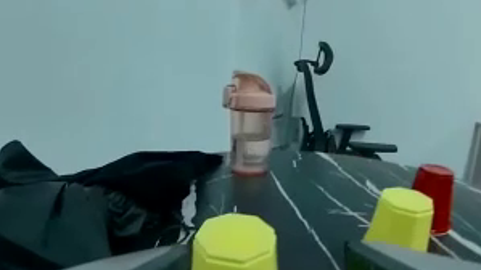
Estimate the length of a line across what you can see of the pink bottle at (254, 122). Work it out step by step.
Actual span ≈ 7.2 cm
Edges: (230, 122), (271, 122)
Span in pixels = 271 - 230 = 41 px
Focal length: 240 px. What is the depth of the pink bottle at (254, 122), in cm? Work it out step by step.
Distance from the camera = focal length × actual span / span in pixels = 240 × 7.2 / 41 = 42.1 cm
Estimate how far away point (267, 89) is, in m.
0.44
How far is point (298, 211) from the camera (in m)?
0.31
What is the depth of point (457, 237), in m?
0.24
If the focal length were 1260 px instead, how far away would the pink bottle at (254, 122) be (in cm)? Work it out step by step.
Distance from the camera = focal length × actual span / span in pixels = 1260 × 7.2 / 41 = 221.3 cm
